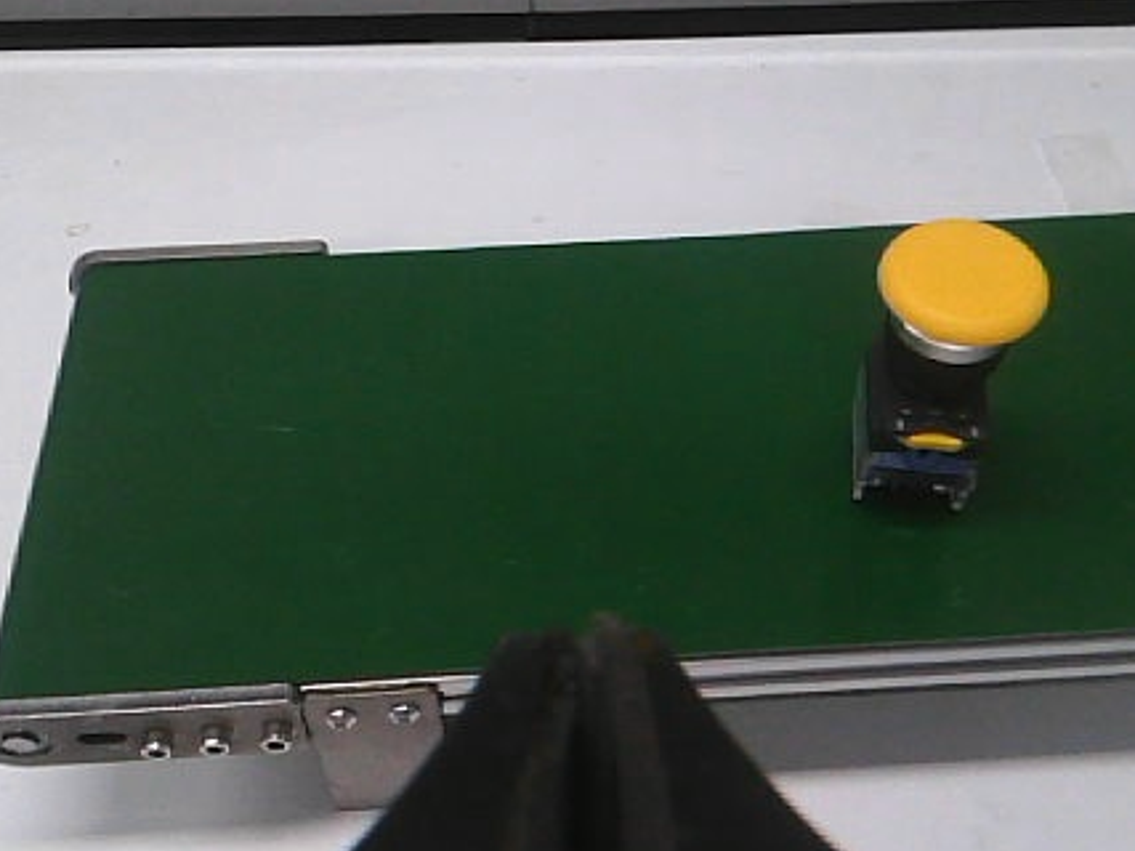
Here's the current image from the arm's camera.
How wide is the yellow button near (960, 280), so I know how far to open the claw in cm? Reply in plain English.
About 3.8 centimeters, judging by the image.
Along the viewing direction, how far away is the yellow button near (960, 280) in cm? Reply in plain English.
30.6 centimeters or so.
